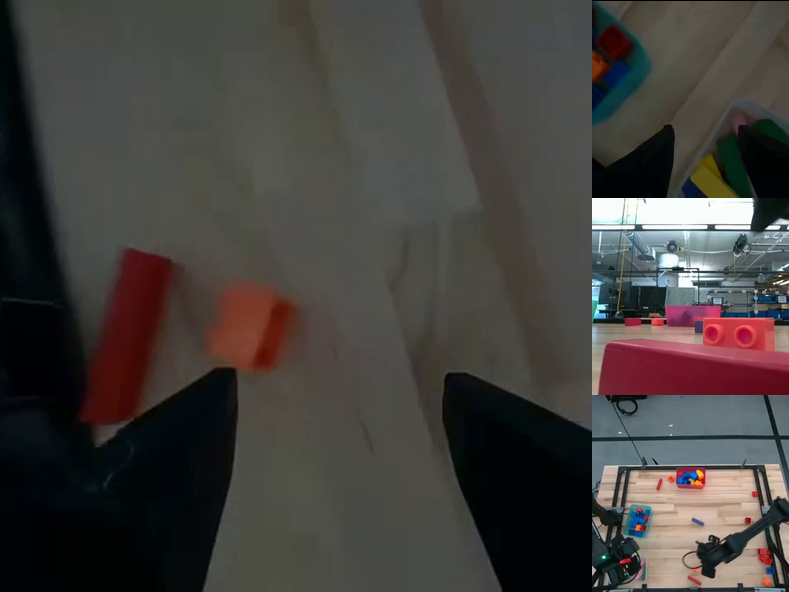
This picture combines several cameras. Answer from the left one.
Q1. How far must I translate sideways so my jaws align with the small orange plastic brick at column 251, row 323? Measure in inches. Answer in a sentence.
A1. My estimate is 1.1 in to the left.

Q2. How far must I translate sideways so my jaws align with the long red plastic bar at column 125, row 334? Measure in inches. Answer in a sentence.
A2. My estimate is 3.2 in to the left.

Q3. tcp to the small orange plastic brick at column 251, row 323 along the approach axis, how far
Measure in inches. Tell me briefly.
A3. About 3.6 in.

